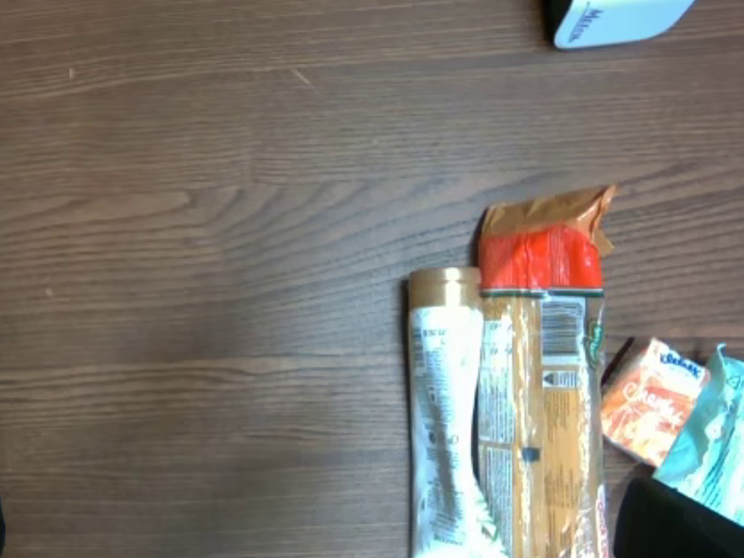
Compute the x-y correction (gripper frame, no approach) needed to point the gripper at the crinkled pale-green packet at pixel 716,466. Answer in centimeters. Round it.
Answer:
Right: 27 cm, down: 19 cm.
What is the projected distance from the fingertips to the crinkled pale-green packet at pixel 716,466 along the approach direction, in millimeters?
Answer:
Around 218 mm.
